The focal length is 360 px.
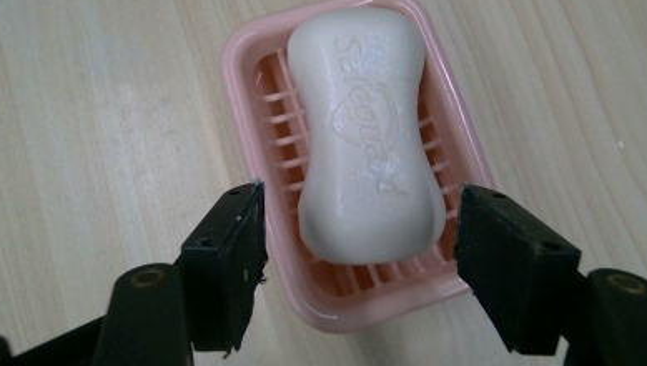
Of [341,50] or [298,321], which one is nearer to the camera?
[341,50]

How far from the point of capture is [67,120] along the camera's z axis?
0.543 ft

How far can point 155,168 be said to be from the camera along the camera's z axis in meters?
0.163

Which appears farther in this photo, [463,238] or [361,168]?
[361,168]

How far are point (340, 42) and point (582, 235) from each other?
0.464 ft

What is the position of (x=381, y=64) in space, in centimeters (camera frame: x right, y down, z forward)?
(2.0, -4.0, 12.2)

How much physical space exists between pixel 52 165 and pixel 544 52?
0.239m

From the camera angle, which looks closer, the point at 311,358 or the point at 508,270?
the point at 508,270

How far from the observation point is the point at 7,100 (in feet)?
0.545

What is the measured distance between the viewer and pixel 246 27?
0.137 metres

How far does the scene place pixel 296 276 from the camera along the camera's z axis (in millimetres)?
127

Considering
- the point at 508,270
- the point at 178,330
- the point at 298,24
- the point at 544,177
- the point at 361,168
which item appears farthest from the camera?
the point at 544,177

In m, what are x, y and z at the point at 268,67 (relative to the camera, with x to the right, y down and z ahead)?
(-0.022, -0.047, 0.146)

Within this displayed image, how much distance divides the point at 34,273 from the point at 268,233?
11.1 cm

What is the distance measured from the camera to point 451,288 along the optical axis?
12.9 cm

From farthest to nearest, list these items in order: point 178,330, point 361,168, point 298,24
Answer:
1. point 298,24
2. point 361,168
3. point 178,330

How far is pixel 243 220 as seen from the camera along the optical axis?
0.079 metres

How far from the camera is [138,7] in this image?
0.572 ft

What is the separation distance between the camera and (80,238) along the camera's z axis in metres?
0.158

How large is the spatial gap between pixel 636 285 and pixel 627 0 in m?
0.191

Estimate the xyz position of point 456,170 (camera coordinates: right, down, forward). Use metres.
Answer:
(0.053, -0.005, 0.143)

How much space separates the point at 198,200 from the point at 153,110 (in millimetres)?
48

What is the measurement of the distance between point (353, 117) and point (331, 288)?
0.065 metres
